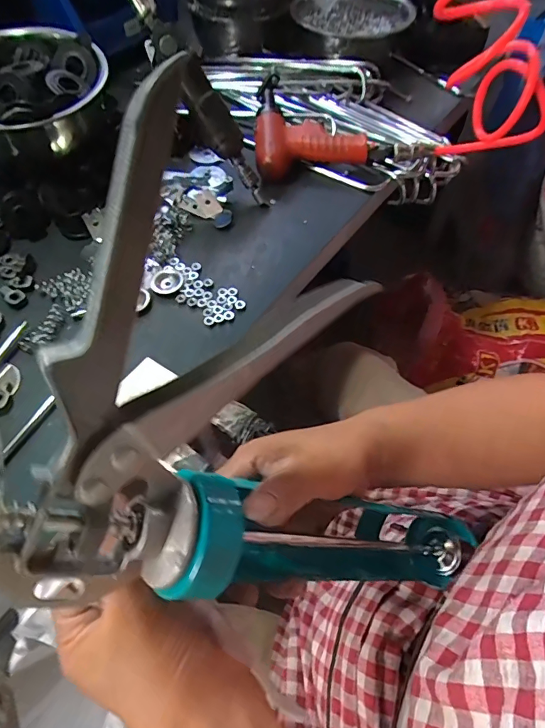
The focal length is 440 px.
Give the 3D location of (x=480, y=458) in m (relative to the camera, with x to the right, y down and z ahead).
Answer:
(0.146, 0.066, 0.307)

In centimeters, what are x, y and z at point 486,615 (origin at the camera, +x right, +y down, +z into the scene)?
(10.7, 12.6, 21.9)

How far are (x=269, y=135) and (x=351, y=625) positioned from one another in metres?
0.535

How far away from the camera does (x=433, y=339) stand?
0.920m

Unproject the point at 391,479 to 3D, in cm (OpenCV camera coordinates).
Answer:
(8.0, 7.7, 29.2)

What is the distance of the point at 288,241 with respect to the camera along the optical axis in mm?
506

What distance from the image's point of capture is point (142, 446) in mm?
166

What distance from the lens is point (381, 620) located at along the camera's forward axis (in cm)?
32.9

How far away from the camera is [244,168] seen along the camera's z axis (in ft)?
1.701

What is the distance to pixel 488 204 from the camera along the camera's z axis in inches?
46.94

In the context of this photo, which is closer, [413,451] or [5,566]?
[5,566]

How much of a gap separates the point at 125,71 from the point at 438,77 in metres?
0.525

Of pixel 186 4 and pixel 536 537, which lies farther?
pixel 186 4

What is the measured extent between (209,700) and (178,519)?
8.1 cm

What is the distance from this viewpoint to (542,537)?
0.743 feet

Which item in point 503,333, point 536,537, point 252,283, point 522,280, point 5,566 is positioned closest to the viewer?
point 5,566

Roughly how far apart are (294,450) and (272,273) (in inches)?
10.97

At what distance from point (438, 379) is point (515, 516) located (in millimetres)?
709

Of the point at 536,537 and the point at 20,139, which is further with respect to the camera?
the point at 20,139

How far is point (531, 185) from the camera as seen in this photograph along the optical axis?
1.131 metres

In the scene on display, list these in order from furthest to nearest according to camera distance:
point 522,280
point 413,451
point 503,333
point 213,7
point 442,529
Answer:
point 522,280 → point 503,333 → point 213,7 → point 442,529 → point 413,451

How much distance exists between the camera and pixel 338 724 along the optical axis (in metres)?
0.321

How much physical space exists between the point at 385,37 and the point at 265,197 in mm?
480
